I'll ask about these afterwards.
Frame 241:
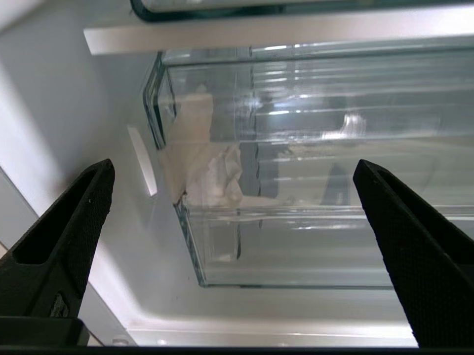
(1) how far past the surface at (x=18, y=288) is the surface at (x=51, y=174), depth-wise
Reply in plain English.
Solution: It's 43mm farther away.
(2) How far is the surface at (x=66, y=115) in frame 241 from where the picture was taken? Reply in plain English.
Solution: Estimated at 110mm.
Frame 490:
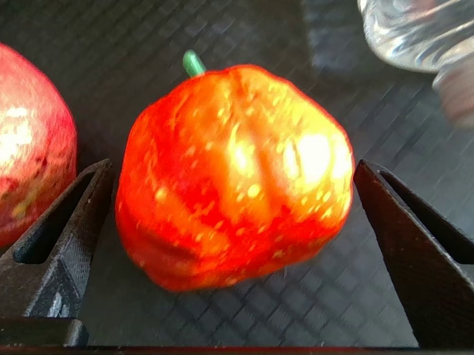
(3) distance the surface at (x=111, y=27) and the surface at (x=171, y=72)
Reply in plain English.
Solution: Around 46mm.
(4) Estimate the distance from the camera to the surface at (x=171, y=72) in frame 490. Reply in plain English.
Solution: I'd estimate 164mm.
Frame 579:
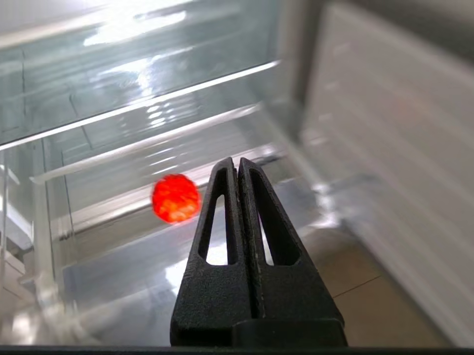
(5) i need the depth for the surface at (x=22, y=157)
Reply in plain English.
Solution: Depth: 488mm.
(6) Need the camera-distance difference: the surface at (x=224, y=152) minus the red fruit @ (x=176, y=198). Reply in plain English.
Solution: 99mm, approximately.
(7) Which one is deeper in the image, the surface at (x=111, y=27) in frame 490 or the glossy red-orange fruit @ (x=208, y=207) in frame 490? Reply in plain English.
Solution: The surface at (x=111, y=27) in frame 490, I'd say.
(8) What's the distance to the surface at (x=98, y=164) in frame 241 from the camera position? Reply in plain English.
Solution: Maybe 116mm.
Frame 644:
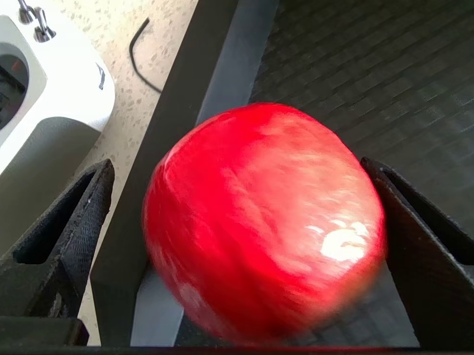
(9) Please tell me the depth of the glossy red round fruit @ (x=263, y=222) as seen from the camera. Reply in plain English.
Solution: Approximately 84mm.
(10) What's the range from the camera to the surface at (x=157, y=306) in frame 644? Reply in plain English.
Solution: It's 135mm away.
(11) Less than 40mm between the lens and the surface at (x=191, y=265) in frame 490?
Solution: no
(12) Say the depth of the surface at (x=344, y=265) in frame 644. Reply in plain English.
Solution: Depth: 86mm.
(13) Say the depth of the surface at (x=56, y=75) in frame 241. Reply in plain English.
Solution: Approximately 103mm.
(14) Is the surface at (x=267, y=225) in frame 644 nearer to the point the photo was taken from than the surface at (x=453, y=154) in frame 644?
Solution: yes
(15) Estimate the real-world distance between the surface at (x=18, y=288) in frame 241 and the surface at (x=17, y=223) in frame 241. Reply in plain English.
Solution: About 66mm.
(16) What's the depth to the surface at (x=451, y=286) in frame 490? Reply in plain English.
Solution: Maybe 76mm.
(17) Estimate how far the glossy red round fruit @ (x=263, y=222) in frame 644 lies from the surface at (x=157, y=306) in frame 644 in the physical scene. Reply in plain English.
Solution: It's about 79mm.
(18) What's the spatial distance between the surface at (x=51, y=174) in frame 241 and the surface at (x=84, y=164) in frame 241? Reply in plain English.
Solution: Somewhere around 14mm.
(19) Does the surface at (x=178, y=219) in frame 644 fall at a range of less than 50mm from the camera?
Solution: no
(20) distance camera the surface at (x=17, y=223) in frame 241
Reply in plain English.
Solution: Roughly 119mm from the viewpoint.
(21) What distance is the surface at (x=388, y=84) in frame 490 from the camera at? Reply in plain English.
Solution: Approximately 160mm.
